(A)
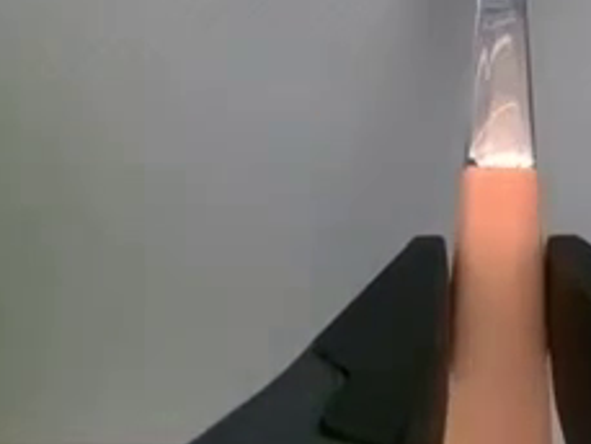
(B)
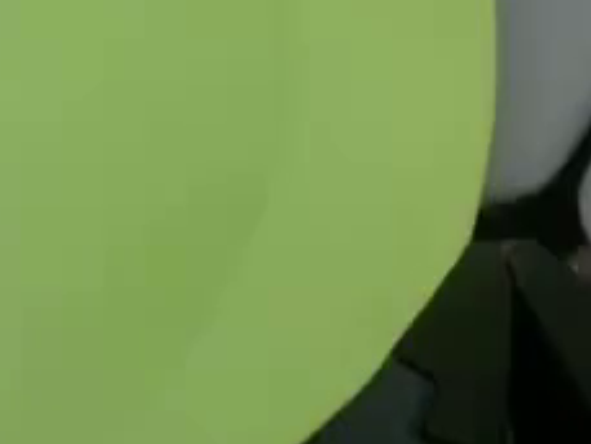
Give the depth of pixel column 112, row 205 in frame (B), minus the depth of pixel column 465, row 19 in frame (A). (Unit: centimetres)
6.0 cm.
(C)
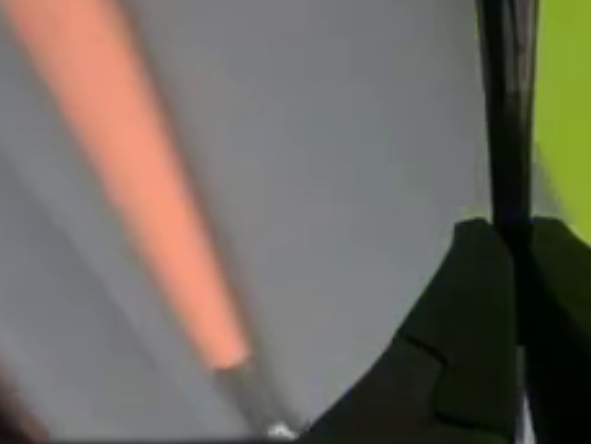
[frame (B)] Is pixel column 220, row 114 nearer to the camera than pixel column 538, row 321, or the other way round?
Pixel column 538, row 321.
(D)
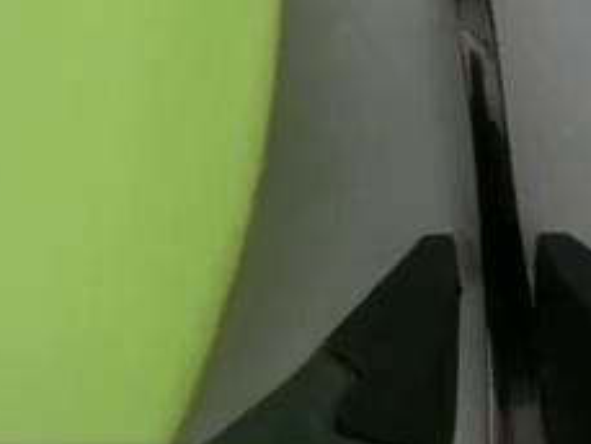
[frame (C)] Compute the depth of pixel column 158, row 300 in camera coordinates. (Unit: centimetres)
About 20.7 cm.
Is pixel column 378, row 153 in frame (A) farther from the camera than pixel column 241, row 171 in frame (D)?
Yep.
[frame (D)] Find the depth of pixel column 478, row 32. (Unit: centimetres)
About 10.6 cm.
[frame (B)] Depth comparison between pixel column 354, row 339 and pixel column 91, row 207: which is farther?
Pixel column 91, row 207.
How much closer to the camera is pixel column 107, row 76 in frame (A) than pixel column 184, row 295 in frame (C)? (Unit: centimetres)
8.6 cm.
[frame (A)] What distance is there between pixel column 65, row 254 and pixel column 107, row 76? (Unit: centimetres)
About 2.6 cm.
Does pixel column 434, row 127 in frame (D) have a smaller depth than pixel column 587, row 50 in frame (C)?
Yep.
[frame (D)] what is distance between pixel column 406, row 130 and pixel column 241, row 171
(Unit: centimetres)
About 2.6 cm.
